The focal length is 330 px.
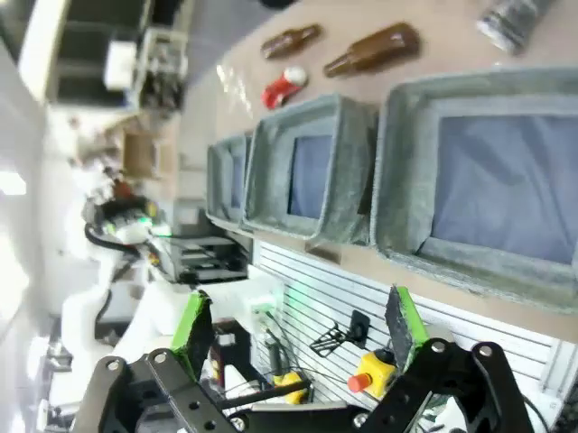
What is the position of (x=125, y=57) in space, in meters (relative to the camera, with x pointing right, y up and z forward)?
(-2.484, 2.521, 4.148)

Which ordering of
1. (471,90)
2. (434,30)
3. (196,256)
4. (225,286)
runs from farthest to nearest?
1. (196,256)
2. (225,286)
3. (434,30)
4. (471,90)

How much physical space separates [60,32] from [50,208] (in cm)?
270.8

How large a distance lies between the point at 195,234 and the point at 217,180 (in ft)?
4.887

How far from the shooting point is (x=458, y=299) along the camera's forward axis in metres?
0.384

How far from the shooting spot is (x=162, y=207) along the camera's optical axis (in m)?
2.448

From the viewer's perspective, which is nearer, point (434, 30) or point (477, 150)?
point (477, 150)

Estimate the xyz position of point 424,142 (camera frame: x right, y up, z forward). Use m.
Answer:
(0.183, 0.109, 0.414)

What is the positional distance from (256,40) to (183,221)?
5.983 feet

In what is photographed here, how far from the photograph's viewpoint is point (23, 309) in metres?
3.018

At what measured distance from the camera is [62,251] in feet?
13.959

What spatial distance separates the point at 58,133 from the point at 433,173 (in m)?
5.416

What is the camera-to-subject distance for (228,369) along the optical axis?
3.815 feet

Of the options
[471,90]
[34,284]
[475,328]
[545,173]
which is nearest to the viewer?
[545,173]

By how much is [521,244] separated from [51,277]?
5.574m

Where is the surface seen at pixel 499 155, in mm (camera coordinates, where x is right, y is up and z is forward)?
(246, 79, 326)

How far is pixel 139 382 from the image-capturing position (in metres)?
0.089

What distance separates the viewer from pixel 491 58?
12.81 inches

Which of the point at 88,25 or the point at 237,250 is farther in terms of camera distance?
the point at 88,25

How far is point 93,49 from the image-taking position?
3852 mm

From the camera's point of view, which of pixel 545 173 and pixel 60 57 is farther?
pixel 60 57

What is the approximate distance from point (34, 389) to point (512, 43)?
4.562 m

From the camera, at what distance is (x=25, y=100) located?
336.6 centimetres
